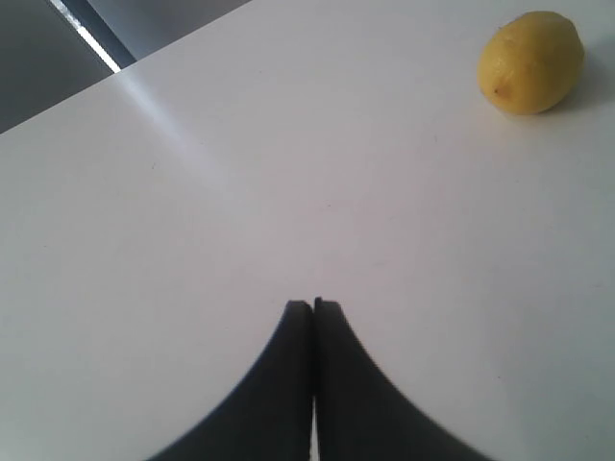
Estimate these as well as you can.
Operator: How far away from the viewer does the lemon located at (x=530, y=62) sit in meters?
Robot: It's roughly 0.267 m from the lens.
Operator: How far apart, point to point, are the lemon located at (x=530, y=62) and point (x=258, y=239) in meters?
Robot: Approximately 0.205 m.
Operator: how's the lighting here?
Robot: dim and soft, with a faint glare at the upper left
Operator: Compute the depth of point (x=254, y=44) in camera coordinates. Give it in meters.
Robot: Roughly 0.586 m.
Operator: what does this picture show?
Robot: a yellowish, rounded object like a potato or lemon sits near the top right of a mostly empty pale surface, with dark pointed gripper tips at the bottom.
Operator: Checking: how far is point (x=51, y=97) from my camera right now in meters?
Robot: It's 0.928 m away.
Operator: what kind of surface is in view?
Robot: a plain, pale, smooth tabletop
